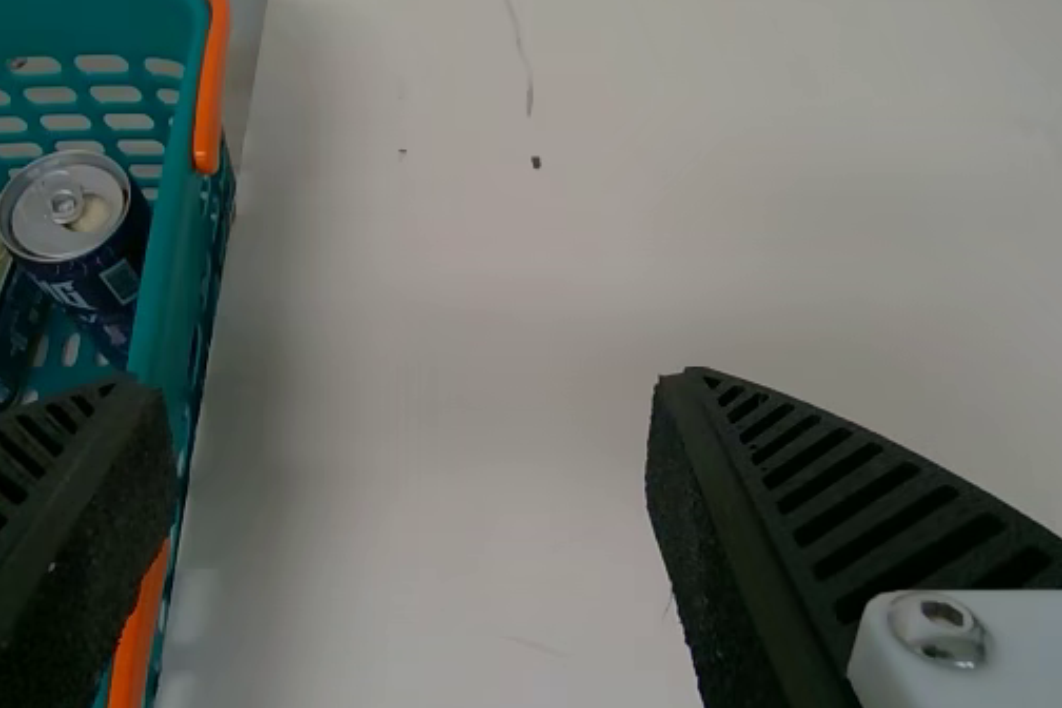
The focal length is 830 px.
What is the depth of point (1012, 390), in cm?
30.8
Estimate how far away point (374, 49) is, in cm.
38.8
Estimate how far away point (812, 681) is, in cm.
6.9
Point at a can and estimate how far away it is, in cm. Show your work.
Location: (74, 218)
Edge pixels: (47, 291), (144, 201)
Span in pixels = √((144 − 47)² + (291 − 201)²) = 132 px
Real span ≈ 5.4 cm
Distance from the camera = focal length × real span / span in pixels = 830 × 5.4 / 132 = 34.0 cm
